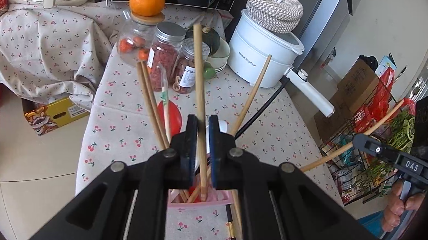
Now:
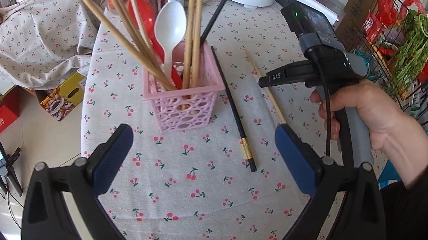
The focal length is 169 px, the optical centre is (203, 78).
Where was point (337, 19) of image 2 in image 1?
[332, 111]
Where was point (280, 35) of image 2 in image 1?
[277, 122]
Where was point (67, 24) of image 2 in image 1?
[71, 48]
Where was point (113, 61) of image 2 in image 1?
[117, 123]
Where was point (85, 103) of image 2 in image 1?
[83, 160]
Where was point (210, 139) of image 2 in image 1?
[202, 220]
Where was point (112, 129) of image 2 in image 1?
hidden
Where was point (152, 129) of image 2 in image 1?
hidden
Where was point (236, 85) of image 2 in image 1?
hidden
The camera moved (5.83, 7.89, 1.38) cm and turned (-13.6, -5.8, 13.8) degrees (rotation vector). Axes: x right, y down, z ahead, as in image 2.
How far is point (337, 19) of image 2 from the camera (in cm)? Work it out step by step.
Same point in image 1: (332, 111)
Lens distortion: too large to triangulate
Estimated depth ~ 34.4 cm
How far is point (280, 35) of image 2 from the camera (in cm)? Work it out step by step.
Same point in image 1: (277, 122)
Lens distortion: too large to triangulate
Estimated depth ~ 40.7 cm
